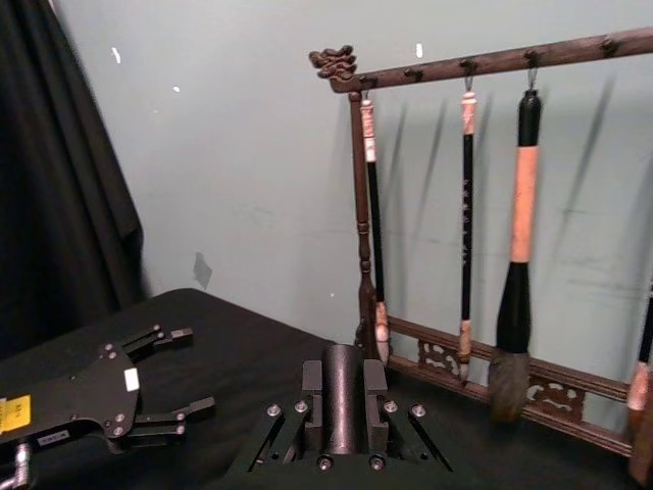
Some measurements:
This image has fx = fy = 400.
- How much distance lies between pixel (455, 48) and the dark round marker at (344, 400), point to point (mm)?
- approx 319mm
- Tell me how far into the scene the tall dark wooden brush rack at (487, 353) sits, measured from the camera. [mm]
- Depth: 343mm.
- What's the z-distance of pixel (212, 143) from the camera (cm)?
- About 62.7cm from the camera.
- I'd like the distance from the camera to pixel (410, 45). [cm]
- Somewhere near 36.9cm.
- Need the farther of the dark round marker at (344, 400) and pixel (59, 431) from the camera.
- That's pixel (59, 431).
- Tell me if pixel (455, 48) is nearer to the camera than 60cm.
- Yes.
